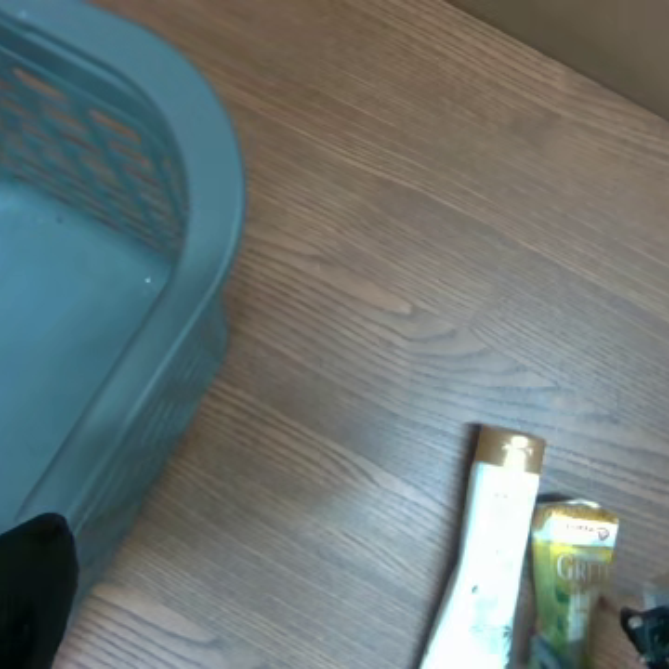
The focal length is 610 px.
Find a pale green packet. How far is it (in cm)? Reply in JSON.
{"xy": [575, 526], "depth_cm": 42.3}
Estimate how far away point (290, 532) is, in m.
0.44
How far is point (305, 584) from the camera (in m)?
0.44
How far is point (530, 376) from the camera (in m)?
0.47
